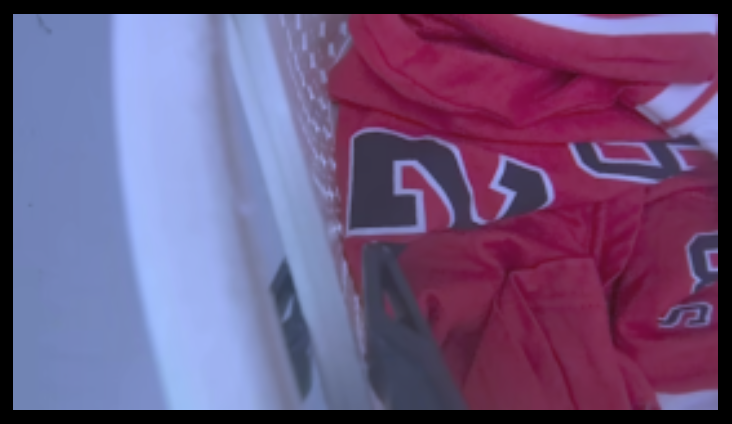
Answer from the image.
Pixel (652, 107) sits 212 mm from the camera.
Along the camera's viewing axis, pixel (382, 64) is 212 mm out.
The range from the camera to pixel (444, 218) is 224 mm.
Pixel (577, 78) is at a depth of 215 mm.
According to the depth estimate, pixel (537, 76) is 215 mm from the camera.
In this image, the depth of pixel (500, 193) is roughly 224 mm.
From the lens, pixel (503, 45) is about 205 mm away.
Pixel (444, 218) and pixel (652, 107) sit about 101 mm from each other.
